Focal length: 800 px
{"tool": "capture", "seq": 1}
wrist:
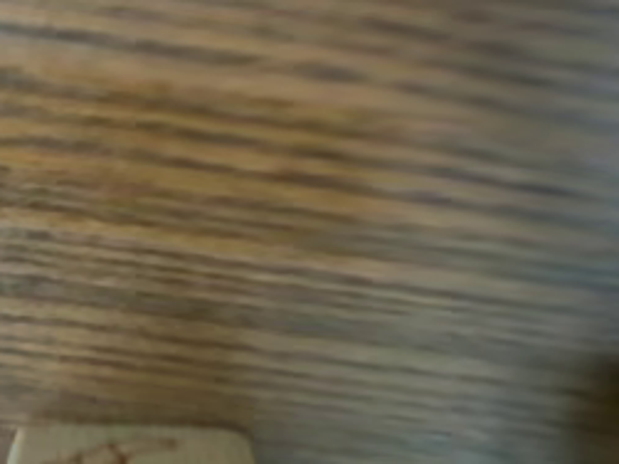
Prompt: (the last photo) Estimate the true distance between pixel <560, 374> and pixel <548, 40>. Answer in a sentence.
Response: Taking depth into account, pixel <560, 374> and pixel <548, 40> are 4.0 cm apart.

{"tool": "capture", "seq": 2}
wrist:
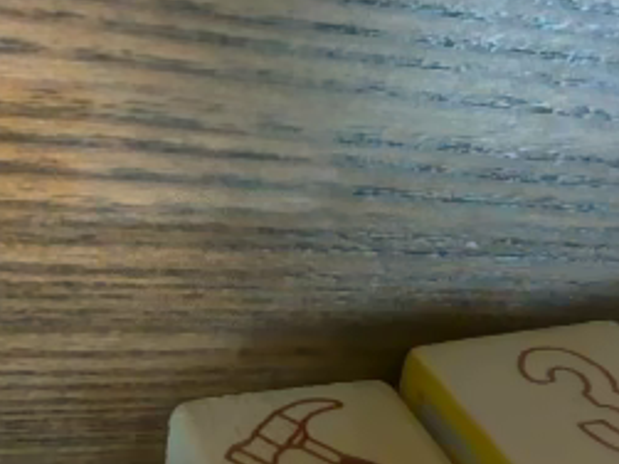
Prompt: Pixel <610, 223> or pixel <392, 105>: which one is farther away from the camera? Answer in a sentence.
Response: Of the two, pixel <610, 223> and pixel <392, 105>, the farther is pixel <610, 223>.

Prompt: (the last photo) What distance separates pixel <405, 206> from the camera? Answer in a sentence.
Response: In camera coordinates, pixel <405, 206> has a depth of 9.4 cm.

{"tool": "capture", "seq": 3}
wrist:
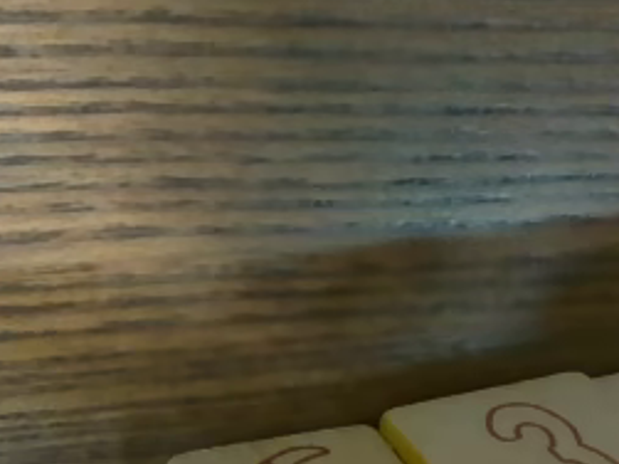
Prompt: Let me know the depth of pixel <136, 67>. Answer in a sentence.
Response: The estimated depth of pixel <136, 67> from the camera is 7.7 cm.

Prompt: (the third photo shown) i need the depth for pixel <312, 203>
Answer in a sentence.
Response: From the lens, pixel <312, 203> is about 9.1 cm away.

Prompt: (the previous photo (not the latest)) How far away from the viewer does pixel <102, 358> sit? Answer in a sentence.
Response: Pixel <102, 358> is at a depth of 8.8 cm.

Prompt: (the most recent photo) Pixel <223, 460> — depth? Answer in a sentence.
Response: Pixel <223, 460> appears at a camera distance of 9.6 cm.

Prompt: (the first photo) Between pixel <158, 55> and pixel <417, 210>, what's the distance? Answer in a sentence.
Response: The straight-line distance between pixel <158, 55> and pixel <417, 210> is 3.3 cm.

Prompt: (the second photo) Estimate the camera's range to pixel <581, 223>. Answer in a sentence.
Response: The distance between the camera and pixel <581, 223> comes out to 10.6 cm.

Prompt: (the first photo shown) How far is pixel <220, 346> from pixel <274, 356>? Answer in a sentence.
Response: The distance of pixel <220, 346> from pixel <274, 356> is about 0.7 cm.

